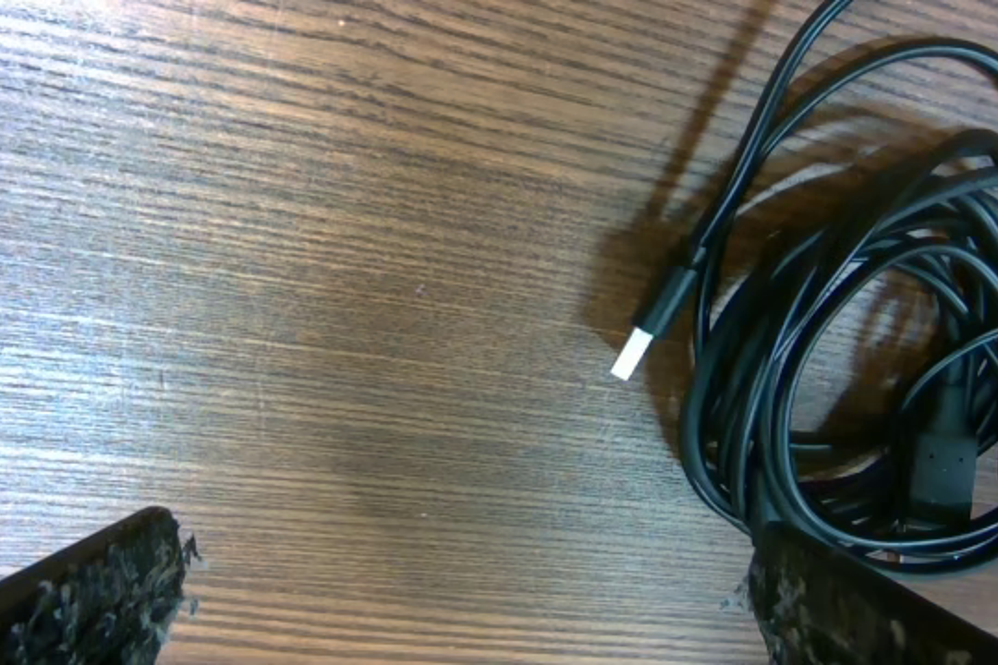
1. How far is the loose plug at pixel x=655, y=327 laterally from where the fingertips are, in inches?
Right by 1.6 inches
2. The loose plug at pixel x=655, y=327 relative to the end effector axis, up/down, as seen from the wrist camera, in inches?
Up by 0.5 inches
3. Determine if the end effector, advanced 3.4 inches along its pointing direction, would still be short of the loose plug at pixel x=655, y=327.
No
